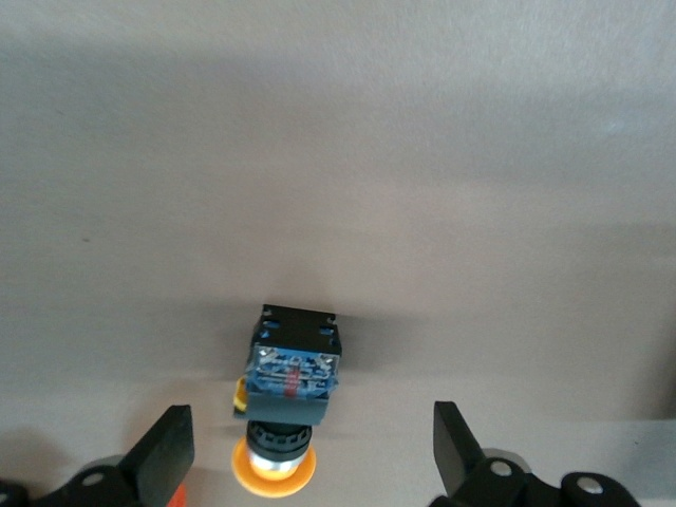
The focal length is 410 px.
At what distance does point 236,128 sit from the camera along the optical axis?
0.142 m

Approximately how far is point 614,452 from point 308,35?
0.904 ft

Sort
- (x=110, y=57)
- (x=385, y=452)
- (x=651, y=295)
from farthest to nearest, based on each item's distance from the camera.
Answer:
1. (x=385, y=452)
2. (x=651, y=295)
3. (x=110, y=57)

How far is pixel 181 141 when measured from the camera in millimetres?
142

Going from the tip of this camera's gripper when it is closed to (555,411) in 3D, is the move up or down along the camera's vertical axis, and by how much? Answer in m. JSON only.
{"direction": "down", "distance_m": 0.021}

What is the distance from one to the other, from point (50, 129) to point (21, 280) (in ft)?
0.209

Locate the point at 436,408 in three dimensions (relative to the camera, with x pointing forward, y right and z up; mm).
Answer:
(145, 34, -53)

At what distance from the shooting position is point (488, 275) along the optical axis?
177 mm

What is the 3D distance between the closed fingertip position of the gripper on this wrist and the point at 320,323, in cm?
3.6

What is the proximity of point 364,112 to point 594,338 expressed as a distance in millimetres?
157

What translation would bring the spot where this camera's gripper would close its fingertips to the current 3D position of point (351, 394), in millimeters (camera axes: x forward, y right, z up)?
(38, 15, -5)

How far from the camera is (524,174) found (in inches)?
6.20

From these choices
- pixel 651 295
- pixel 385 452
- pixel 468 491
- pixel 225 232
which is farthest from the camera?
pixel 385 452

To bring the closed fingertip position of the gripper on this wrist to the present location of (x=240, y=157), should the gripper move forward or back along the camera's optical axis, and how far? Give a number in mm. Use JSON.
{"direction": "back", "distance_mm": 18}

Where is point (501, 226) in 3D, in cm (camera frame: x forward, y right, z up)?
(16.7, 6.5, 1.3)

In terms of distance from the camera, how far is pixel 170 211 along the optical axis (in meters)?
0.153

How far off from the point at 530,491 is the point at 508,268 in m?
0.097

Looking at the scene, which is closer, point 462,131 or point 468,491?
point 468,491

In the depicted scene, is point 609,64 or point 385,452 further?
point 385,452

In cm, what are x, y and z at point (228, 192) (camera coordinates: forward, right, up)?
(15.1, -4.2, 2.4)

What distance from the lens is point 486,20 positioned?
0.133 meters

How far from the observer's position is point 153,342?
7.04 inches

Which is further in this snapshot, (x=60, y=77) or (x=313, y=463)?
(x=313, y=463)

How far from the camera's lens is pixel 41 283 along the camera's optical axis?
16.1 centimetres

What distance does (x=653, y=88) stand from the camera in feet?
0.482

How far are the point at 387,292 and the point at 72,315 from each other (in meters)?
0.132
